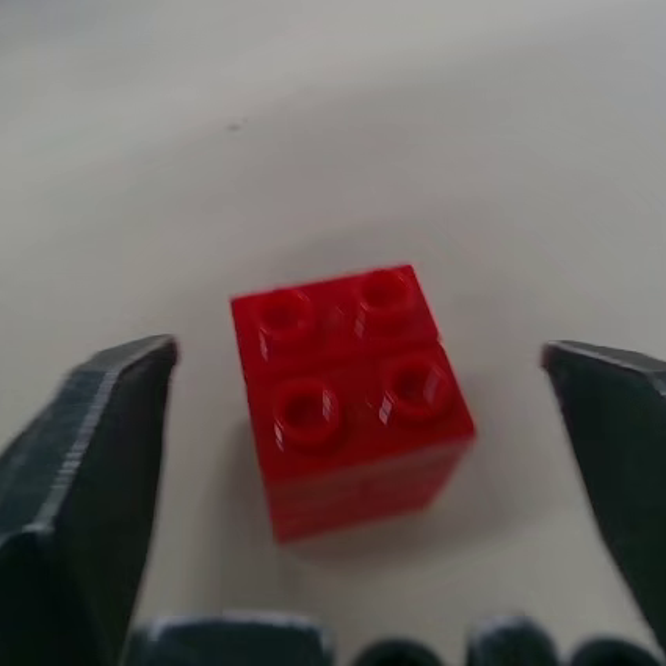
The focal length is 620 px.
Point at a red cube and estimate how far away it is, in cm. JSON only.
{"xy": [350, 394], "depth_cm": 9.7}
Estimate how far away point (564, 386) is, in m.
0.099
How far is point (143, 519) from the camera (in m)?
0.080
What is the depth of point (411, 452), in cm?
9.2
